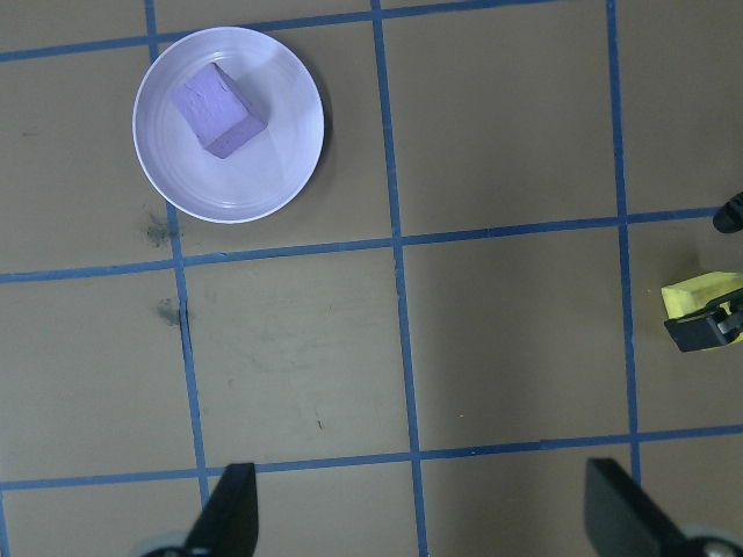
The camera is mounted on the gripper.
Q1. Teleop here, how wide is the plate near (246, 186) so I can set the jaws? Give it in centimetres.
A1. Approx. 19.8 centimetres.

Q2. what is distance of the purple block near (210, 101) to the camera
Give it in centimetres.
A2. Approx. 51.3 centimetres.

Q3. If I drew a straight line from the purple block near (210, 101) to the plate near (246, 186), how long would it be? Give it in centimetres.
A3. Approx. 9.7 centimetres.

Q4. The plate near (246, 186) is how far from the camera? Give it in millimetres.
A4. Approx. 577 millimetres.

